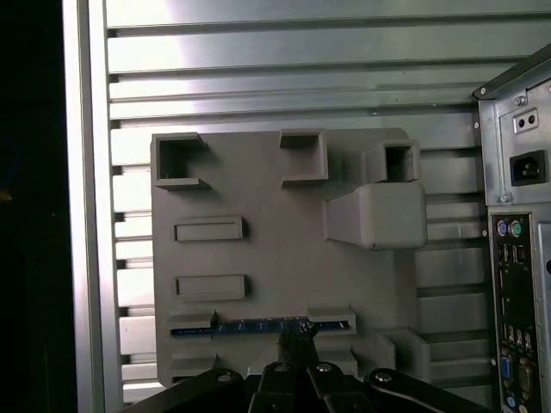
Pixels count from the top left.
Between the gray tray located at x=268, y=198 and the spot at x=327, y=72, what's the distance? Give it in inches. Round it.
around 5 inches
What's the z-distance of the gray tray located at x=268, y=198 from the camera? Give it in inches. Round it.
around 11 inches
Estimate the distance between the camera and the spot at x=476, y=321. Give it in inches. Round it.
around 11 inches
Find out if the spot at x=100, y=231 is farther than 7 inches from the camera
yes
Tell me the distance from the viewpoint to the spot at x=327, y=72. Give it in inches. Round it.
around 12 inches
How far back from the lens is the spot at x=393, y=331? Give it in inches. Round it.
around 11 inches
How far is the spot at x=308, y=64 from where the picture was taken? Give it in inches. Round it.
around 12 inches
